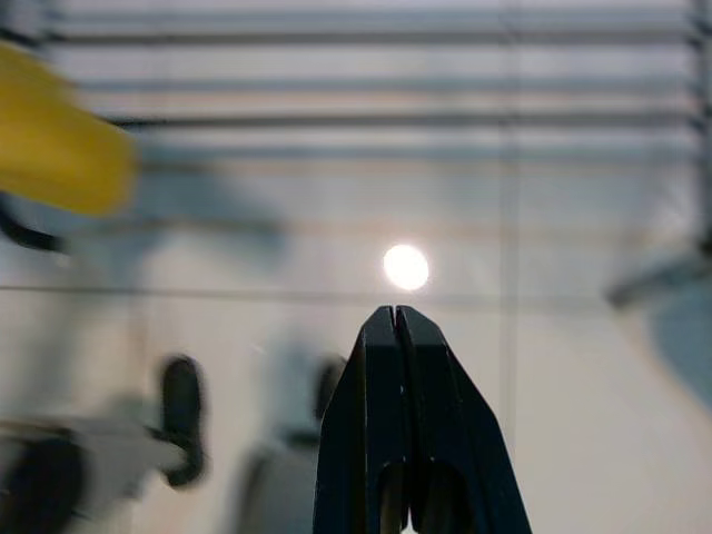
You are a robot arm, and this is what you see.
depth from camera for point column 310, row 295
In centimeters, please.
Approximately 68.6cm.
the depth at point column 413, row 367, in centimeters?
That's 8.0cm.
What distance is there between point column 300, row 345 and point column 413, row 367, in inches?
It's about 23.8in.
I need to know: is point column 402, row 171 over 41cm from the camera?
yes
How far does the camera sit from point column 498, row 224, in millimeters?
I'd say 690mm.
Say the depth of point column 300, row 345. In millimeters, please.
Looks like 669mm.
